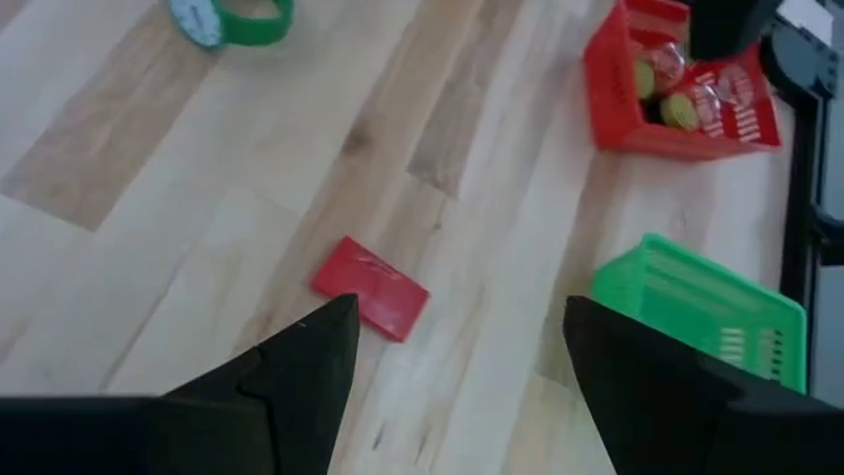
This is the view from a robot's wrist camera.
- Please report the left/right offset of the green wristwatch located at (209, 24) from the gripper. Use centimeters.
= 13.2 to the left
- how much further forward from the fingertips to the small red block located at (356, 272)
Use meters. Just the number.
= 0.126
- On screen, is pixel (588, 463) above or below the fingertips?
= Below
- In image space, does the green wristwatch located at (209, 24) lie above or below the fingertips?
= Above
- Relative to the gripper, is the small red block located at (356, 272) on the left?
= Yes
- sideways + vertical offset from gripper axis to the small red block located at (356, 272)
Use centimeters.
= 4.9 to the left, 4.8 down
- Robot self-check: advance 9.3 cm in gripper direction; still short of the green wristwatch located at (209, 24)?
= Yes
